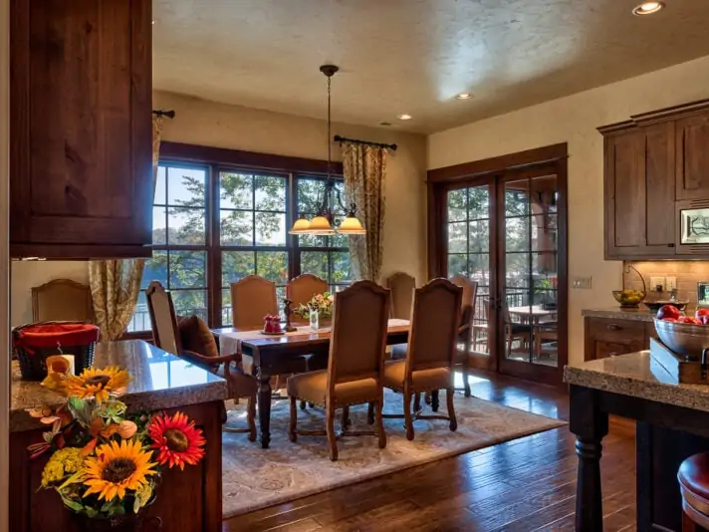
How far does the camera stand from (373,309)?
350cm

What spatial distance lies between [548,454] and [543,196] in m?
2.95

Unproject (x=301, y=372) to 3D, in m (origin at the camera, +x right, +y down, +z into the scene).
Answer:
(-0.38, 0.76, 3.98)

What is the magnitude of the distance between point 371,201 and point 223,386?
4629 millimetres

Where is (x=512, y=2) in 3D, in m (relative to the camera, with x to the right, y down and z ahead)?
(0.94, -1.57, 3.29)

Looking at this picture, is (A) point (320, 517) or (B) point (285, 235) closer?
(A) point (320, 517)

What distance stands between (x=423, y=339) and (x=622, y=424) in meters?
1.73

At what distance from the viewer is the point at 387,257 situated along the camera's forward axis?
649cm

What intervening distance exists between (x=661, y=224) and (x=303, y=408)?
124 inches

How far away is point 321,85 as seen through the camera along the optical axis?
15.8ft

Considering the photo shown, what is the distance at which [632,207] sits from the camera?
436 centimetres

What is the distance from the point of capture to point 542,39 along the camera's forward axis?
384 centimetres

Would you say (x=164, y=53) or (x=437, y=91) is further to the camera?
(x=437, y=91)

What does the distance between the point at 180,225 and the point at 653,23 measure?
13.5 feet

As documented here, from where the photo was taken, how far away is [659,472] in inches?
82.9

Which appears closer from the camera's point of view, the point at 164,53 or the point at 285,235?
the point at 164,53

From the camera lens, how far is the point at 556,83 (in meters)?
4.84

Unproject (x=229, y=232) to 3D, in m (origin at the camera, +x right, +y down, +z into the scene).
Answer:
(-1.24, -0.33, 5.50)

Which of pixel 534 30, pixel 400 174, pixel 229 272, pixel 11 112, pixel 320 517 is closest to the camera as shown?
pixel 11 112

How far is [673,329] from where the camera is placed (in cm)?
156

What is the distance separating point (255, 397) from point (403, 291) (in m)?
2.94

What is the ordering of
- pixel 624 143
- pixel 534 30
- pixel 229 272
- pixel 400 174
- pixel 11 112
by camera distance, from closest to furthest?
pixel 11 112 → pixel 534 30 → pixel 624 143 → pixel 229 272 → pixel 400 174

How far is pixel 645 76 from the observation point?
4.61 metres
